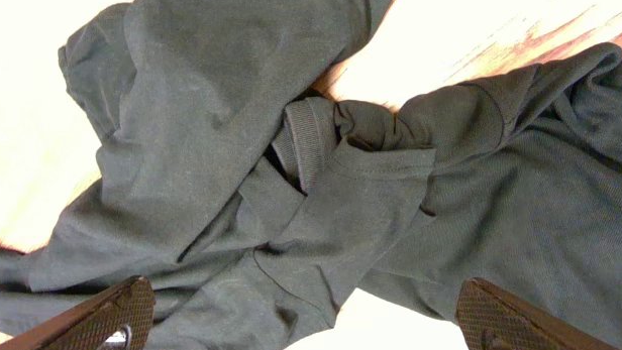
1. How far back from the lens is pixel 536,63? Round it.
Roughly 19 cm.
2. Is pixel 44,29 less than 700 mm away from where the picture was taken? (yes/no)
Yes
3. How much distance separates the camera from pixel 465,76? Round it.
It's roughly 21 cm from the lens.
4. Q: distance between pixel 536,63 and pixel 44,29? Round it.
I'd say 41 cm.
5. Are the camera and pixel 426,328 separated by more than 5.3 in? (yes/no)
Yes
